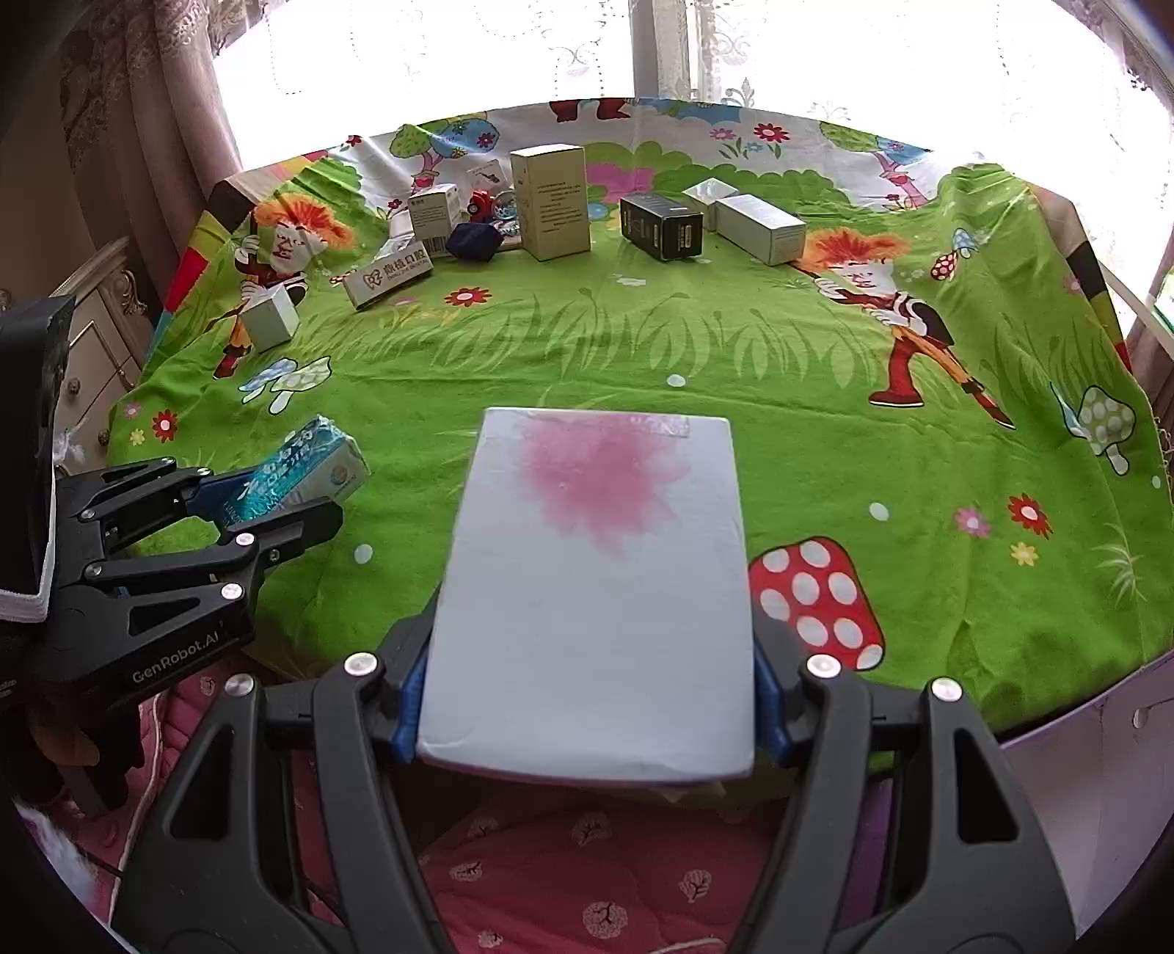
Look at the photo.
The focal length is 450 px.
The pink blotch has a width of thirty-three millimetres.
